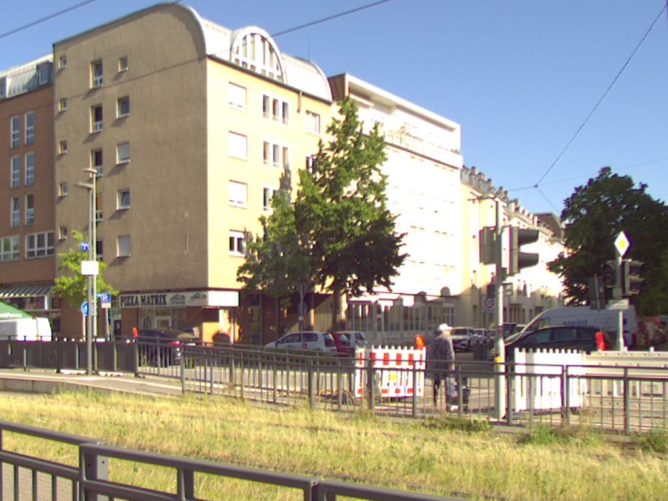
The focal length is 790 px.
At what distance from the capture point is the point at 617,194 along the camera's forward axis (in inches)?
2248

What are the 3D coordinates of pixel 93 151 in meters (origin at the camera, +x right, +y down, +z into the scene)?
(-14.79, -6.07, 47.63)

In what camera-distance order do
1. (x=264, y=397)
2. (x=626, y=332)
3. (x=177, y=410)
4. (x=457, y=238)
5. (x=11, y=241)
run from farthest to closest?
1. (x=457, y=238)
2. (x=11, y=241)
3. (x=626, y=332)
4. (x=264, y=397)
5. (x=177, y=410)

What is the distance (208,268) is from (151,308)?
15.7 feet

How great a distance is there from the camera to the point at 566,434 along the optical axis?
10.9 m

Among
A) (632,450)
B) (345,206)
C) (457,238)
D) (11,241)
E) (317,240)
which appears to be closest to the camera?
(632,450)

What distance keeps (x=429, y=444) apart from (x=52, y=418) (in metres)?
6.04

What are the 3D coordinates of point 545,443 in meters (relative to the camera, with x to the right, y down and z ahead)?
(2.60, 2.37, 10.52)

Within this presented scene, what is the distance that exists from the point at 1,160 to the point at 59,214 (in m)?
8.74

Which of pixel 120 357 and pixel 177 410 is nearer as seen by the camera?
pixel 177 410

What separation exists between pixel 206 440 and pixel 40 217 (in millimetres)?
45050

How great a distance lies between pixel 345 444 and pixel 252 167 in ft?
123

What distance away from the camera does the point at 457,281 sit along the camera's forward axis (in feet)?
241

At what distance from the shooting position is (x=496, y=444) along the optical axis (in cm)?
1010

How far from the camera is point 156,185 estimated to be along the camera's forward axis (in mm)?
44710

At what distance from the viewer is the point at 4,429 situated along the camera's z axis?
11.3 meters

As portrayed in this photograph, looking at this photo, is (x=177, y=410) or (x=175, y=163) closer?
(x=177, y=410)

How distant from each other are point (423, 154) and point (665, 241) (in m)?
19.0

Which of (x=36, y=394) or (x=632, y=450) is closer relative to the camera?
(x=632, y=450)

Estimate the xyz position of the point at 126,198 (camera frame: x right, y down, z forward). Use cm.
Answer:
(-1267, -323, 4769)

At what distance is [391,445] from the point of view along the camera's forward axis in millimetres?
9639

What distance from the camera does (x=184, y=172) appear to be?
43607 mm

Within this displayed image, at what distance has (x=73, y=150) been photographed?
48.6 m
